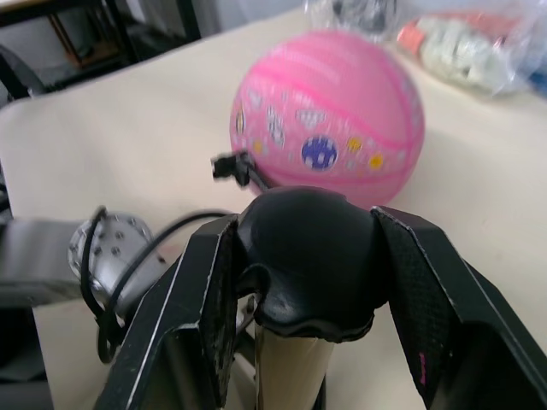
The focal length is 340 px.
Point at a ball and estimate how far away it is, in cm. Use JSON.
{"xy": [327, 113], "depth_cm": 24.8}
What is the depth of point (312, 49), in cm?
26.8
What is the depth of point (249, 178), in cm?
25.9
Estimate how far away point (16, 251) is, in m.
0.241
